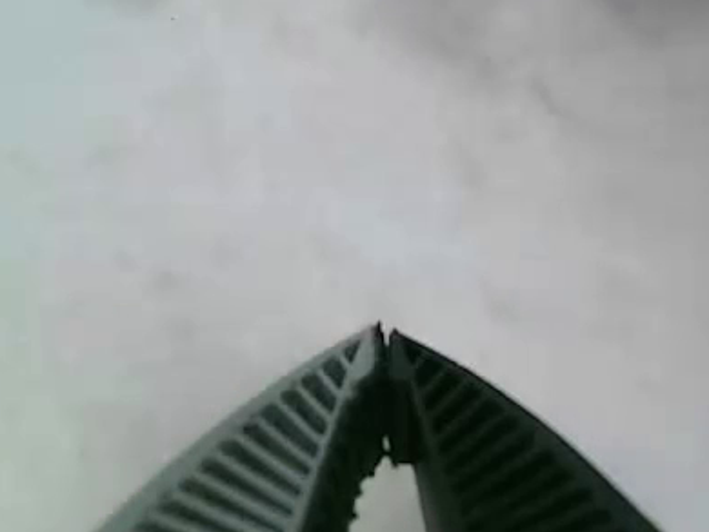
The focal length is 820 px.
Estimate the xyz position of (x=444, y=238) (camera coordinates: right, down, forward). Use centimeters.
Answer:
(1.7, -0.5, 15.1)

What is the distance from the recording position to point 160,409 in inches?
7.10

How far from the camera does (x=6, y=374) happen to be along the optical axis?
20.6 cm

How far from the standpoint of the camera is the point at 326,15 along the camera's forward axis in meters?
0.172

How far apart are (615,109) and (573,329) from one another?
0.038m

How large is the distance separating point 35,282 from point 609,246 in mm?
138

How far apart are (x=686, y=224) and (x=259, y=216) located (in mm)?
86

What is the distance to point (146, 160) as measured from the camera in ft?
0.633

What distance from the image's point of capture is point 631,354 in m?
0.131

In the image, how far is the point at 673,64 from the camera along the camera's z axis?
5.21 inches

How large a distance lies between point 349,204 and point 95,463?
0.265 ft

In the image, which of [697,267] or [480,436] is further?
[697,267]

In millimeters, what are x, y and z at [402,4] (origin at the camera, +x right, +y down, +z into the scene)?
(10, -53, 162)

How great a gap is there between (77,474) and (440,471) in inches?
4.55

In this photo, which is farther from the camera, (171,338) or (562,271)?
(171,338)

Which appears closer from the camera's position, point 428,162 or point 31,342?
point 428,162

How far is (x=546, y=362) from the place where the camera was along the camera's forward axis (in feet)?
0.454

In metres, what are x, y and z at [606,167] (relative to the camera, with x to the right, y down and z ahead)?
(0.043, -0.017, 0.137)

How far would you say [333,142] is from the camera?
167mm

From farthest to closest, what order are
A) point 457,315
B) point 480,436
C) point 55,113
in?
point 55,113, point 457,315, point 480,436

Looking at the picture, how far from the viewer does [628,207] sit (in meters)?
0.134

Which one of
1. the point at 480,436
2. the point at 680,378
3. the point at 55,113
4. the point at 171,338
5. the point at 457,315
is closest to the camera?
the point at 480,436

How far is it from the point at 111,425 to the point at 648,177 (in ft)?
0.407
